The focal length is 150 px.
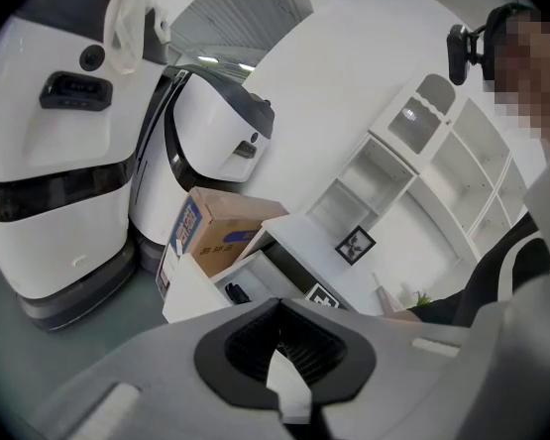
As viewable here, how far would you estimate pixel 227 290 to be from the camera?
0.385 m

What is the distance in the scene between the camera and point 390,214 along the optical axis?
76.0 centimetres

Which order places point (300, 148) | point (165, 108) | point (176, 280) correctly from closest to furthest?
point (176, 280)
point (165, 108)
point (300, 148)

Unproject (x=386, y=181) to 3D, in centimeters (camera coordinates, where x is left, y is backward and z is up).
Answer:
(-66.2, -75.0, 23.4)

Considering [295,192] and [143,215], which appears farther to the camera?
[295,192]

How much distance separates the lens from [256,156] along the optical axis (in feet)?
2.653

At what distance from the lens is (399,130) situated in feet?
1.659

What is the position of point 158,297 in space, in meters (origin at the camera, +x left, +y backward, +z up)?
(0.673, -0.669, -0.436)

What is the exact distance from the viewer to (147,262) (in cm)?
67.2

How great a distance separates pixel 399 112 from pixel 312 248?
755 millimetres

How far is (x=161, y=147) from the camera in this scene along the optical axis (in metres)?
0.507

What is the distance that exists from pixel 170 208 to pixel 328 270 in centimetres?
69.2

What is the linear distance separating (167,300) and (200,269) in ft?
0.462

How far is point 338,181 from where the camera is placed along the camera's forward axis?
0.706 m

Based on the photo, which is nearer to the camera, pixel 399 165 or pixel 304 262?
pixel 304 262

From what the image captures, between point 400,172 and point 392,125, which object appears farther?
point 400,172

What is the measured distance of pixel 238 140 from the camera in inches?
23.90

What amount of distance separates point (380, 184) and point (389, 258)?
460 millimetres

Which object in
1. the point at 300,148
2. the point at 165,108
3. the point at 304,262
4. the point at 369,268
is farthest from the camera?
the point at 300,148

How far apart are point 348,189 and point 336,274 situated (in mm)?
443

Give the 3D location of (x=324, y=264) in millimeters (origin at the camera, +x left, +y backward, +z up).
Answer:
(-157, -447, -140)

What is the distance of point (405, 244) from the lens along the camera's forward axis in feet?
2.392

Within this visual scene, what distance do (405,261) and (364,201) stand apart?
0.542 m
